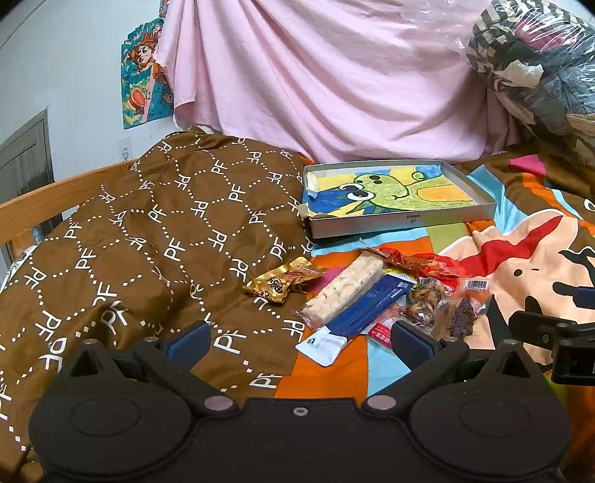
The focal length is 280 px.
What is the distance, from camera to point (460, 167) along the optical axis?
2.019ft

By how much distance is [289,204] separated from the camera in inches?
18.28

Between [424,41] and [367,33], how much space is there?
6.68 inches

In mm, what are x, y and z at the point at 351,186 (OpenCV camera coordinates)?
(111, -155, 596)

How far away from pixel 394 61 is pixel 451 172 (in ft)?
1.113

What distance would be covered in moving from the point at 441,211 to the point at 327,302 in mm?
263

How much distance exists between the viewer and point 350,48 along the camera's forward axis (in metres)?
0.572

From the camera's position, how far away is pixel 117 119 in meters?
0.715

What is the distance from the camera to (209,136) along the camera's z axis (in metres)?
0.525

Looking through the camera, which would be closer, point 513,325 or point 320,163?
point 513,325

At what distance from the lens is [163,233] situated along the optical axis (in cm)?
37.7

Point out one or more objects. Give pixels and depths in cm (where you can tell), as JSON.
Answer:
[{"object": "wooden bed rail", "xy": [44, 196]}, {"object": "pink sheet", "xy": [334, 74], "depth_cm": 59.9}, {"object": "grey shallow box", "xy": [403, 222], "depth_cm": 43.3}, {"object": "red packet", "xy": [416, 260], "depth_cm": 37.3}, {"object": "gold packet", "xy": [281, 281], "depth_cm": 35.7}, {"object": "pale nougat bar", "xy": [343, 289], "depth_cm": 33.3}]

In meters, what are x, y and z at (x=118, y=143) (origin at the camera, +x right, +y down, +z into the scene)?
(-0.628, -0.391, 0.751)

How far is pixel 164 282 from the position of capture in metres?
0.275

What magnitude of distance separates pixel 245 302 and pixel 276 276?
0.187 ft

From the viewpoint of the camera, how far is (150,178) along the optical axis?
1.403ft

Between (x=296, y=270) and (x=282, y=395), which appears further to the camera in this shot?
(x=296, y=270)

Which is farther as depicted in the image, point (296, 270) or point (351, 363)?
point (296, 270)
